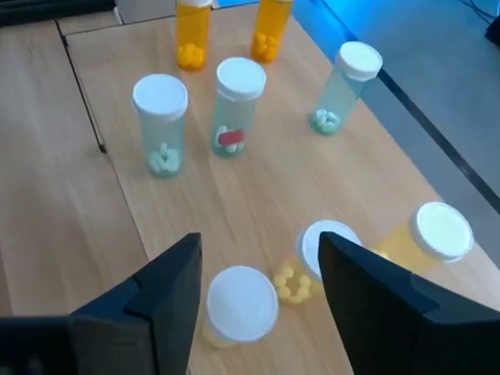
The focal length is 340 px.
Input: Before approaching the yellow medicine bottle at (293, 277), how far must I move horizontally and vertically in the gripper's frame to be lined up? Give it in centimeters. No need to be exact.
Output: 2cm right, then 6cm down.
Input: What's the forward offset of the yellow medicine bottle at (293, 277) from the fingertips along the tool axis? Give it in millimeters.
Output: Approximately 62mm.
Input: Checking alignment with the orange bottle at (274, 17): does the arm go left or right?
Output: Right.
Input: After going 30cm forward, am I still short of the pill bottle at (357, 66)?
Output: No.
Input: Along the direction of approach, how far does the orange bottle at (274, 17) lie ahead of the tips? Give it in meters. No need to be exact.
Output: Approximately 0.18m.
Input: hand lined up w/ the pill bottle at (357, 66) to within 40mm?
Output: No.
